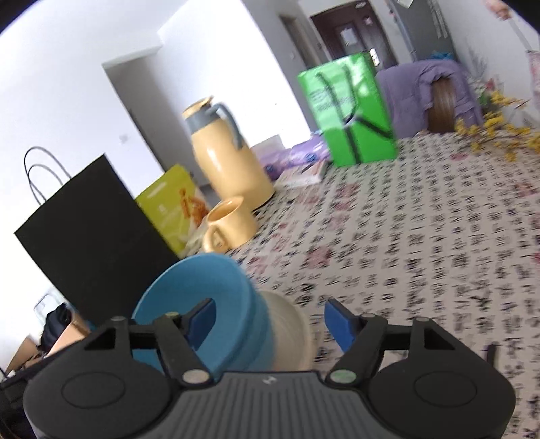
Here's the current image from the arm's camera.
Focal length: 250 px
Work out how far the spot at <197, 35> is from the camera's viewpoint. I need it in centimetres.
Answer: 226.5 centimetres
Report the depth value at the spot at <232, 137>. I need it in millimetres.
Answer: 569 millimetres
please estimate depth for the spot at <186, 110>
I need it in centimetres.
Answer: 54.0 centimetres
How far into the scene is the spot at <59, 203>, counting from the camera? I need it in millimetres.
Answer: 348 millimetres
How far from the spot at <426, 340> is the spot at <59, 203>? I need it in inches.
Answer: 21.6 inches
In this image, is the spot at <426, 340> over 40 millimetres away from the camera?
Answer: Yes
